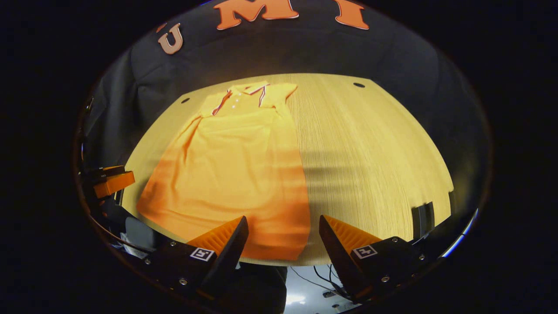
Question: The spot at pixel column 327, row 225 or the spot at pixel column 273, row 180: which one is farther away from the camera? Answer in JSON.
Answer: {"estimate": "spot at pixel column 273, row 180"}

Question: The spot at pixel column 226, row 256 or the spot at pixel column 178, row 209: which one is farther away from the camera? Answer in JSON.
Answer: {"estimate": "spot at pixel column 178, row 209"}

Question: The spot at pixel column 213, row 251 or the spot at pixel column 289, row 172: which one is farther away from the camera? Answer in JSON.
Answer: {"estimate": "spot at pixel column 289, row 172"}

Question: Quick check: how far is the spot at pixel column 226, row 256 from the spot at pixel column 301, row 209? In inches, please. Answer in JSON.
Answer: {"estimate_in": 4.9}

